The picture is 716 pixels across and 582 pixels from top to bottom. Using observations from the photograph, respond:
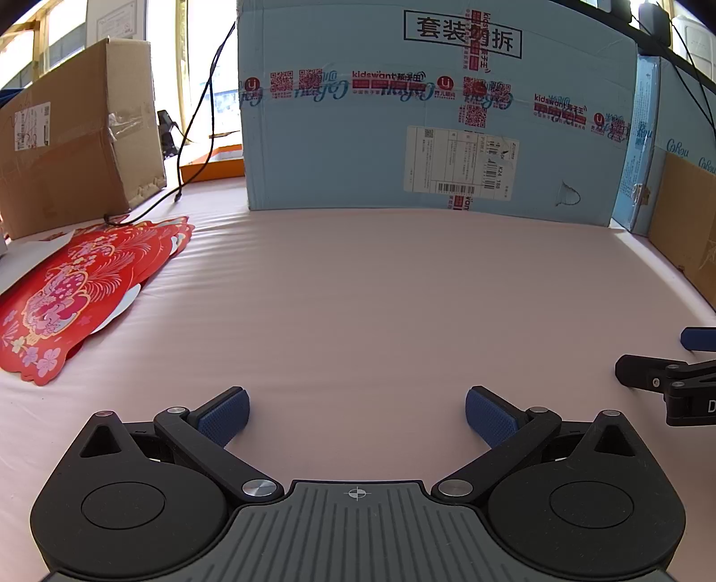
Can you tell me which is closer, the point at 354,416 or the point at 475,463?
the point at 475,463

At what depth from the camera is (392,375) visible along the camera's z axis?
0.168m

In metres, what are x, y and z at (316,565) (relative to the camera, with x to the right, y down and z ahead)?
(-0.007, 0.040, 0.041)

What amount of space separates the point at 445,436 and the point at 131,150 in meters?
0.539

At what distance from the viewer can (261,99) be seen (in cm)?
28.2

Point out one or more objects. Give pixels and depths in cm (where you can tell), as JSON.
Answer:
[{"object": "big light-blue carton", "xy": [429, 117], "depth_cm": 29.7}, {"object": "pink table", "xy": [381, 291], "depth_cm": 22.7}, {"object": "black cable", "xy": [196, 130]}]

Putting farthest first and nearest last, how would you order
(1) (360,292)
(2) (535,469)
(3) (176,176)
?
(3) (176,176) → (1) (360,292) → (2) (535,469)

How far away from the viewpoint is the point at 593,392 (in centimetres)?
15.0

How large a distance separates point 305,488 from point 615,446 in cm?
8.4

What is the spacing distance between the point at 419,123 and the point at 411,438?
299 mm

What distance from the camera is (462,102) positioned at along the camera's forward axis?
0.933 ft

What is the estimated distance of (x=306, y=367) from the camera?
0.171 metres

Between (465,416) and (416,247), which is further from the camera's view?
(416,247)

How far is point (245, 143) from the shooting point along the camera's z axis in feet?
1.012

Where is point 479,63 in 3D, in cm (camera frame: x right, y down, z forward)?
(12.4, -25.2, 25.7)

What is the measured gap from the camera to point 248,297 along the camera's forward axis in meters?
0.221

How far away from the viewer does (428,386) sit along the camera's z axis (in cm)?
16.1

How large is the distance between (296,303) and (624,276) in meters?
0.309
